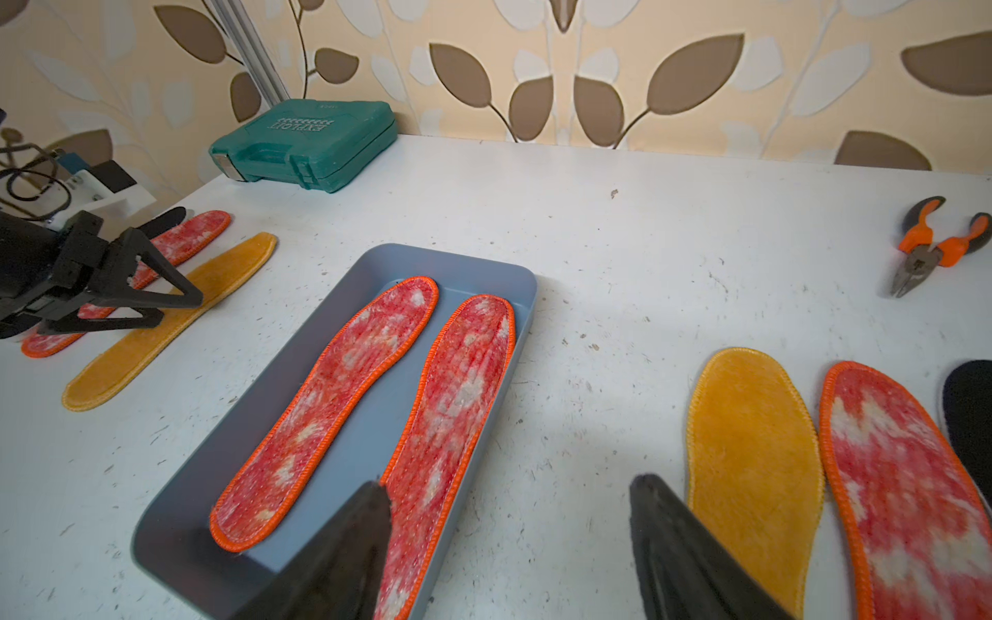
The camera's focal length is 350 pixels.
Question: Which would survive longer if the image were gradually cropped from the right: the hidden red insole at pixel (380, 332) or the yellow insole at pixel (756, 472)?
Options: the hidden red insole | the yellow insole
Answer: the hidden red insole

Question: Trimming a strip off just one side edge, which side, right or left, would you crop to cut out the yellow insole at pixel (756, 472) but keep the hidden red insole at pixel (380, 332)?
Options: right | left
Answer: right

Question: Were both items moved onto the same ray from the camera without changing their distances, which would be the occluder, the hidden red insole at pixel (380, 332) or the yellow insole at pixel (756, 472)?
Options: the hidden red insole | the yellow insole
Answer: the yellow insole

